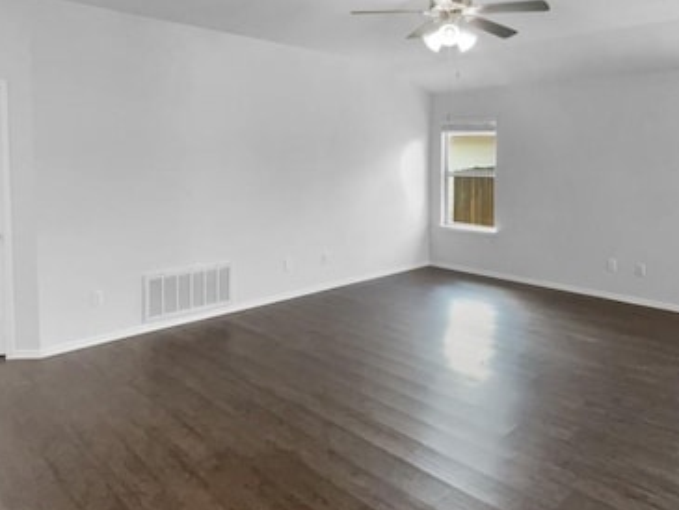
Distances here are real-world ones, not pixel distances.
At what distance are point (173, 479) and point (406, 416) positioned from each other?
128 cm

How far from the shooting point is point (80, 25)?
4746mm

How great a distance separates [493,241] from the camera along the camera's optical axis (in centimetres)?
727

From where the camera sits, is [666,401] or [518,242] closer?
[666,401]

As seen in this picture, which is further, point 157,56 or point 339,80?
point 339,80

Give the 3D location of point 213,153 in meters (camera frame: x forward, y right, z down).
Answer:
(5.67, -1.14, -0.94)

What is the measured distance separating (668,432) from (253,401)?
2.42 m

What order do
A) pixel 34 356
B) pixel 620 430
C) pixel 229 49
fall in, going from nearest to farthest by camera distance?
1. pixel 620 430
2. pixel 34 356
3. pixel 229 49

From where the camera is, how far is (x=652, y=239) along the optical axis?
18.7ft

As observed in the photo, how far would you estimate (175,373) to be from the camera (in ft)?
14.0

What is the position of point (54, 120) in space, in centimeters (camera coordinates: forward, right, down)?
(470, -209, -100)

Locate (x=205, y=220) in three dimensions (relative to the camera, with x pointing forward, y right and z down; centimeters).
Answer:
(568, -121, -32)

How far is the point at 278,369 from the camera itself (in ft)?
14.0

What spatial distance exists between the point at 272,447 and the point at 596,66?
4.90 metres

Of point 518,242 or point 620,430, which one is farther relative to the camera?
point 518,242

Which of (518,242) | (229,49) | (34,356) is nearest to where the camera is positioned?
(34,356)

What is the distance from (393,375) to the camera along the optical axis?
407 cm

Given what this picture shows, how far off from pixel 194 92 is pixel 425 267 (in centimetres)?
386

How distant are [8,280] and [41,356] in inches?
24.2

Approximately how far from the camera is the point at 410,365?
13.9 feet

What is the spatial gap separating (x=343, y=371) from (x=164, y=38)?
10.5 ft

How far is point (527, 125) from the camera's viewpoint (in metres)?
6.74

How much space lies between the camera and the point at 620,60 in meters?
5.44
